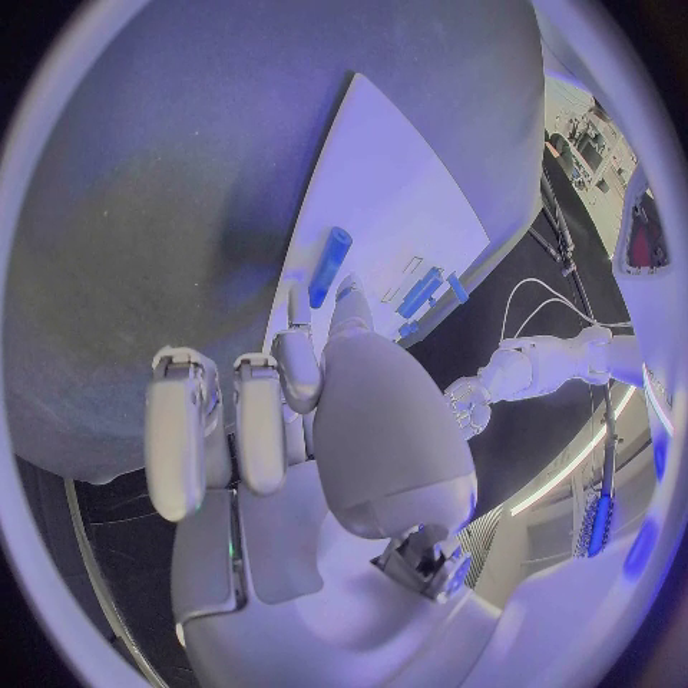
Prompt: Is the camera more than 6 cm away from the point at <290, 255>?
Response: Yes

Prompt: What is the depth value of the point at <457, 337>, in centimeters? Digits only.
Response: 77.3

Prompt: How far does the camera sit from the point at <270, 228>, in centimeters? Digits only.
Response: 9.3

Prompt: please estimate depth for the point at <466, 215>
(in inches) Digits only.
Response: 6.9

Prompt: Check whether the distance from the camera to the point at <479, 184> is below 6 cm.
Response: No

